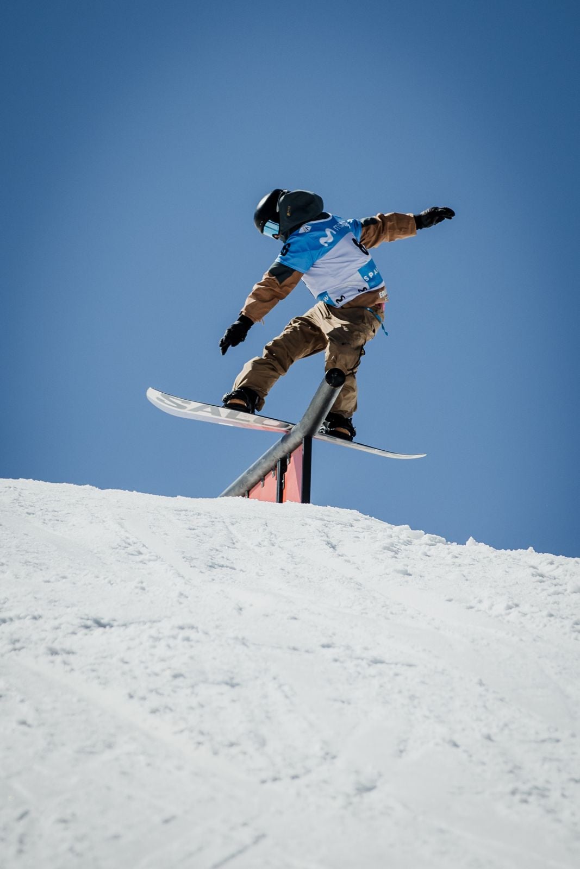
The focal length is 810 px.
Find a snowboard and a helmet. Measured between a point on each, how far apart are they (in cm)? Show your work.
Snowboard: pixel (249, 421), depth ≈ 457.4 cm
Helmet: pixel (286, 211), depth ≈ 420.5 cm
Offset across the image ≈ 109.7 cm
Depth offset = 457.4 - 420.5 = 36.9 cm
Straight-line distance = √(offset across the image² + depth offset²) = √(109.7² + 36.9²) = 115.7 cm
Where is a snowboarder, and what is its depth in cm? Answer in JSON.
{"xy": [329, 286], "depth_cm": 433.2}
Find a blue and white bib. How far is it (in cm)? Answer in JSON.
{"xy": [331, 260], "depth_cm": 426.5}
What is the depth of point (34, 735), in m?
1.813
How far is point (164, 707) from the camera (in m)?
1.879
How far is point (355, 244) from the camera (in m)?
4.302
